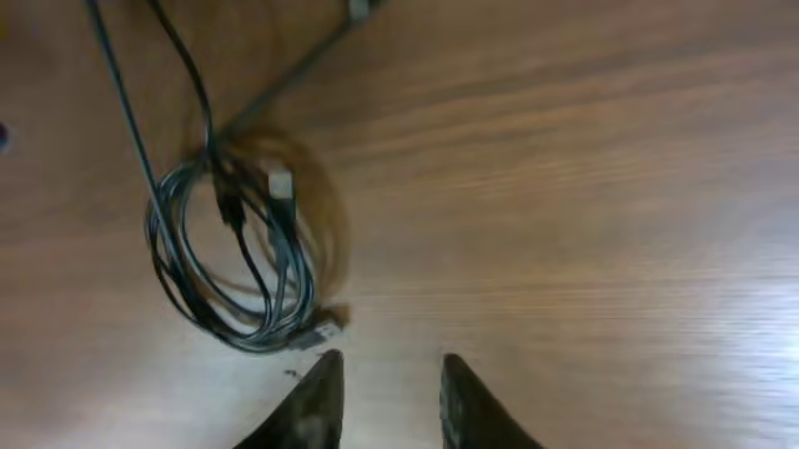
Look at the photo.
<question>Give me the side offset to the coil at (x=237, y=270), measured from the fingertips. I need it in millimetres.</question>
<answer>Left 98 mm.</answer>
<question>How far away from the viewer does the coil at (x=237, y=270) sit in millimetres?</question>
<answer>About 249 mm.</answer>
